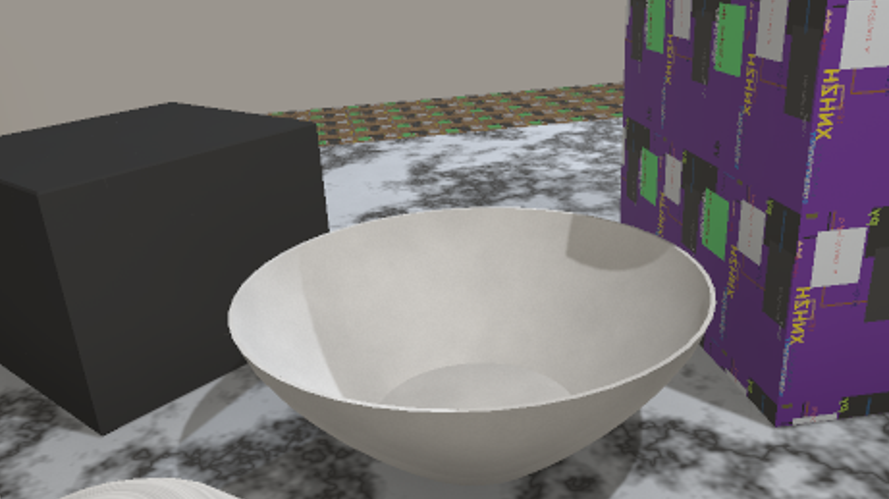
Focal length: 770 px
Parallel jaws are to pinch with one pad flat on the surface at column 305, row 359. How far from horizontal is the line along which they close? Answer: 40°.
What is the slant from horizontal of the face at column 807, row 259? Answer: 90°.
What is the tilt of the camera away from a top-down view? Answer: 69°.
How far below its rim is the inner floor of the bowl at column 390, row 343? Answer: 4.7 cm.
